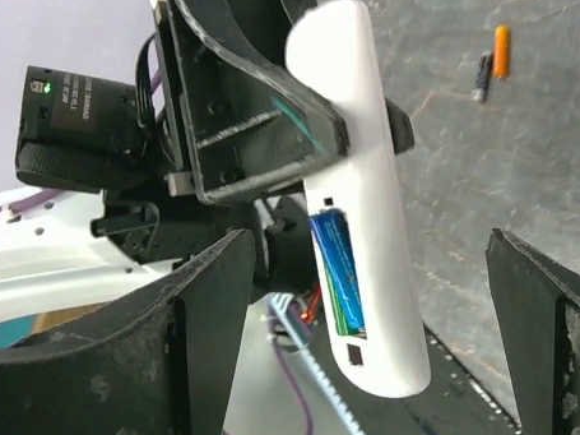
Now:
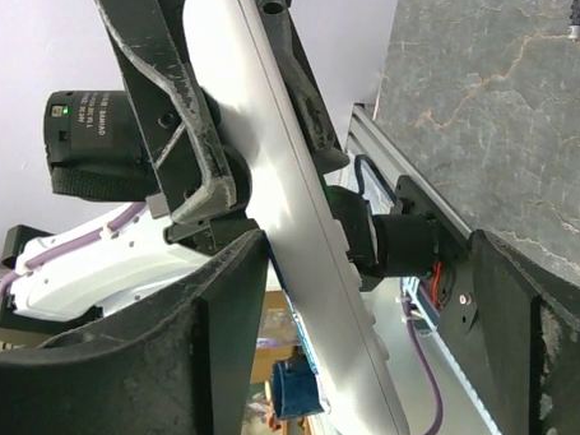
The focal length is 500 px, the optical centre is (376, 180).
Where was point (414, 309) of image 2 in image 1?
[281, 327]
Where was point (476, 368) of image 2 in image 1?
[348, 382]
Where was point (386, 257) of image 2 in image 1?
[274, 271]
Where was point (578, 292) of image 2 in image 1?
on the gripper
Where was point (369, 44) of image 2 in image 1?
hidden
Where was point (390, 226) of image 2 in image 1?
[280, 242]
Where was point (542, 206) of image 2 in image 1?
[431, 235]
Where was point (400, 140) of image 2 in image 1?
hidden
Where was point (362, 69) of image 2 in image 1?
hidden
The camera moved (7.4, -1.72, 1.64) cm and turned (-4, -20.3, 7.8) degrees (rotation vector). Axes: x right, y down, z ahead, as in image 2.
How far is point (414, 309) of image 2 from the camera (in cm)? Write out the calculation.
In image 1: (281, 327)
Lens distortion: small
Corrected for the turn = (281, 327) rotated by (4, 20.3, -7.8) degrees = (478, 289)
Disparity in x = 478 - 414 = 64 px
Pixels from centre = 478 - 376 = 102 px
Depth = (focal length × move right - pixels from centre × move ahead) / disparity = (500 × 7.4 - 102 × 1.64) / 64 = (3700 - 167.28) / 64 = 3532.72 / 64 = 55.2 cm
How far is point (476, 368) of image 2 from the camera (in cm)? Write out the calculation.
In image 1: (348, 382)
Lens distortion: small
Corrected for the turn = (348, 382) rotated by (4, 20.3, -7.8) degrees = (555, 341)
Disparity in x = 555 - 476 = 79 px
Pixels from centre = 555 - 376 = 179 px
Depth = (focal length × move right - pixels from centre × move ahead) / disparity = (500 × 7.4 - 179 × 1.64) / 79 = (3700 - 293.56) / 79 = 3406.44 / 79 = 43.1 cm
